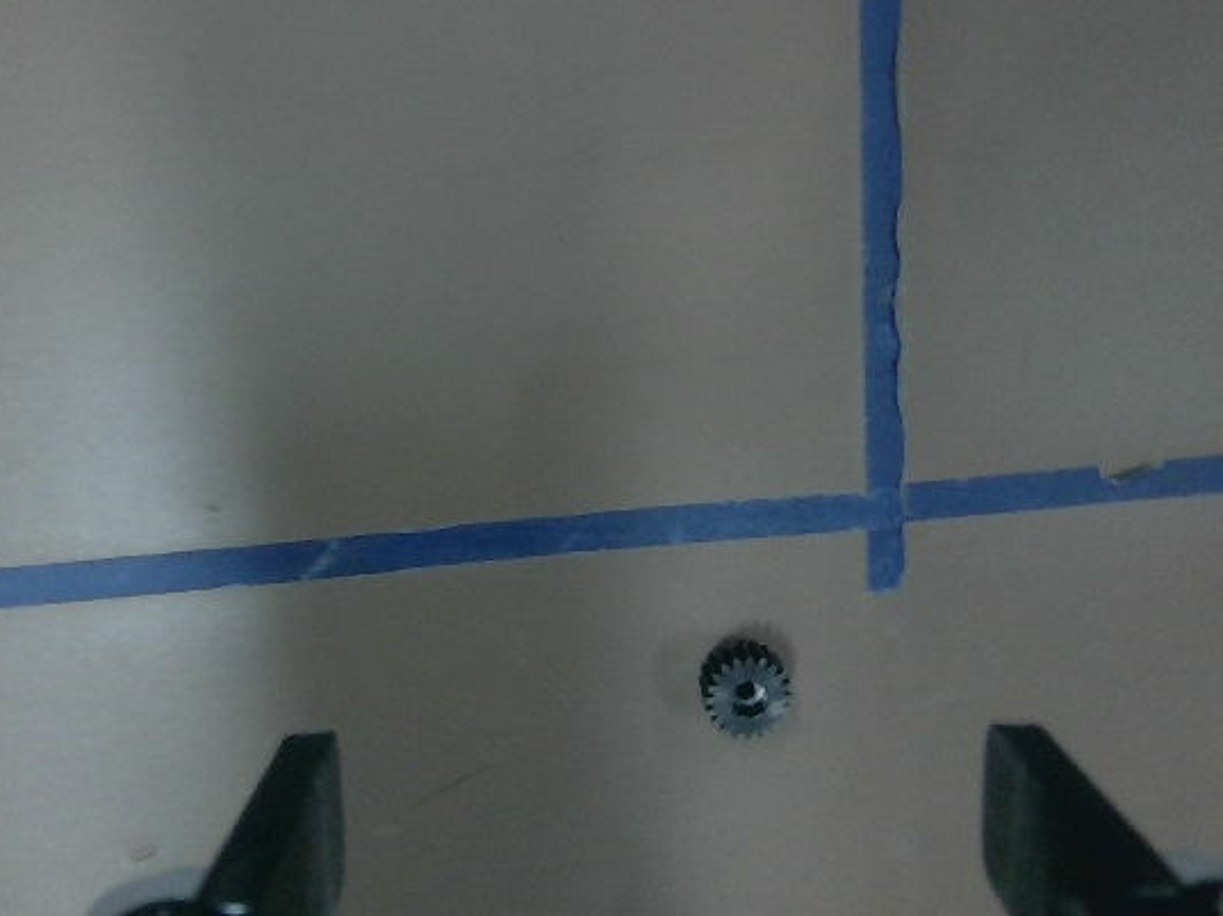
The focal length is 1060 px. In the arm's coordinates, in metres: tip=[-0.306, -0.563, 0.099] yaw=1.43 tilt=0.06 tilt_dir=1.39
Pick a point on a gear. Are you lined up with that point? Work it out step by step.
Gear: pixel (741, 677)
Spot straight below the gripper: (603, 559)
Error right in the picture: about 0.034 m
Error up in the picture: about -0.031 m
Picture right, in the arm's axes = (cos(yaw), sin(yaw)) = (cos(1.43), sin(1.43)) = (0.140, 0.990)
Picture up, in the arm's axes = (-sin(yaw), cos(yaw)) = (-0.990, 0.140)
Move = error right * picture right + error up * picture up = 0.034 * (0.140, 0.990) + (-0.031) * (-0.990, 0.140) = (0.035, 0.029) m
New position = tip + move = (-0.306, -0.563) + (0.035, 0.029) = (-0.271, -0.534) m
Length of the move = sqrt(0.035^2 + 0.029^2) = 0.045 m
Lined up (within 0.02 m)? 0.045 >= 0.02, so no
